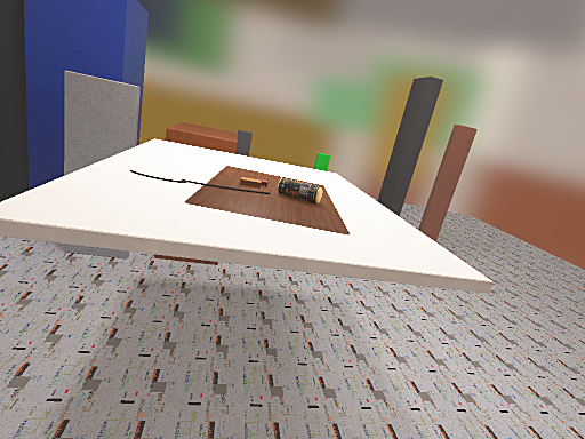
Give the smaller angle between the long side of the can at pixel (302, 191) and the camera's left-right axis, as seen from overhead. ~22°
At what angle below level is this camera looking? ~17°
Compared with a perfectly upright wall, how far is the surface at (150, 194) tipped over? ~90°
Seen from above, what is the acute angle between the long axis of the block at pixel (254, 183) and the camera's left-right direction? ~11°
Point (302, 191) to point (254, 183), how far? ~6 inches
